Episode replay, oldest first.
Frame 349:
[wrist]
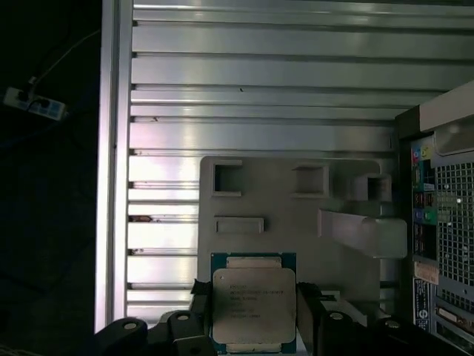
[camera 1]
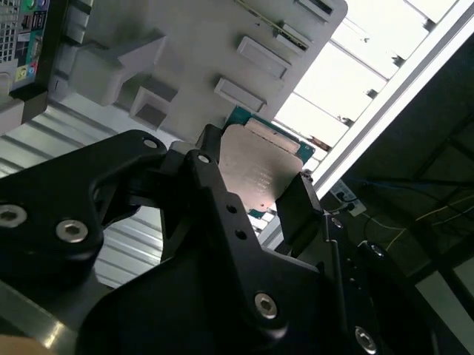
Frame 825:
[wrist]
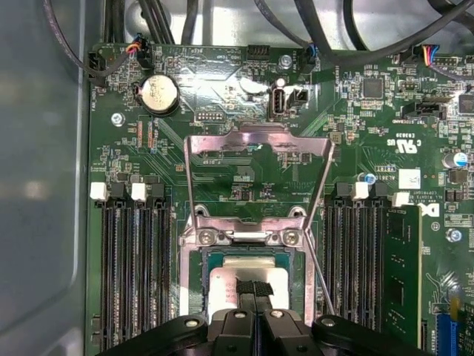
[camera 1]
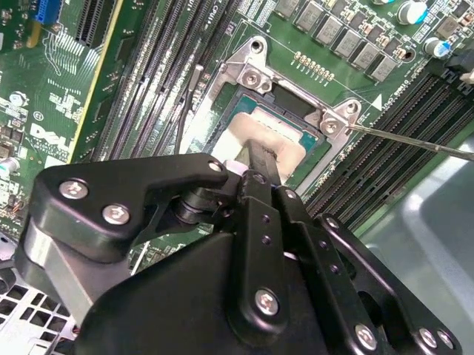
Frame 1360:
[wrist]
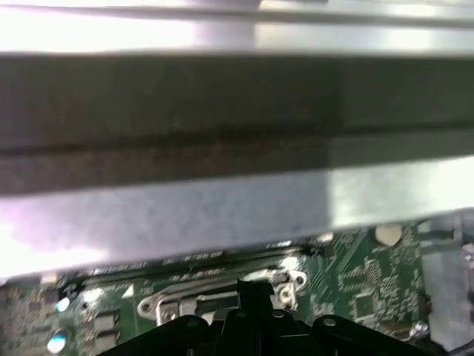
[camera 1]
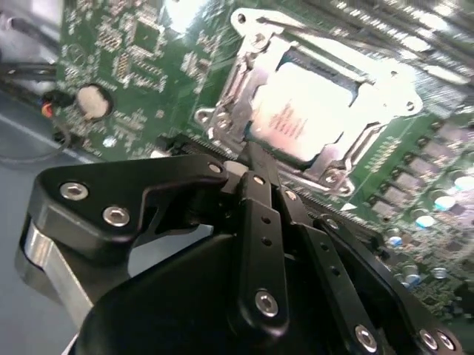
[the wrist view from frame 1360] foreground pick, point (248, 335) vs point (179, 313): point (248, 335)
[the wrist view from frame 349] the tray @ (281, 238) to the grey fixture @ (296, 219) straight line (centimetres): 3
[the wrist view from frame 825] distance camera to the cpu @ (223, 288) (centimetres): 16
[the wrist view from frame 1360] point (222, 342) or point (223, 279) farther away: point (223, 279)
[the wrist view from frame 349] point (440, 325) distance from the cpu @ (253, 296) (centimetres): 28
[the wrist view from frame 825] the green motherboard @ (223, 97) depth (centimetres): 17
